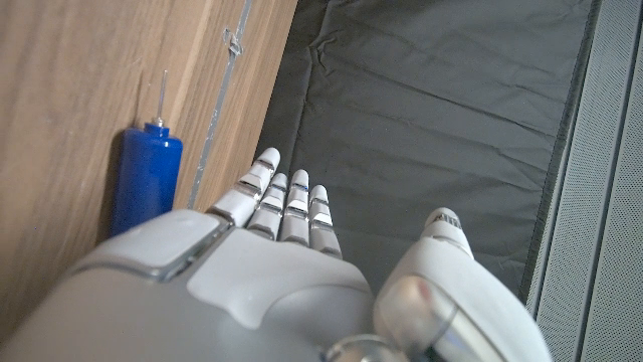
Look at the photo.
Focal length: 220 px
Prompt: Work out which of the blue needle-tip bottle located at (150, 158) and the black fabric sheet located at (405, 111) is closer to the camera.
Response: The blue needle-tip bottle

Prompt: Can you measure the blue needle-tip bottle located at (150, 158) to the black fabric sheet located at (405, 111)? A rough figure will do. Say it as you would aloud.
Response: Twenty-three inches

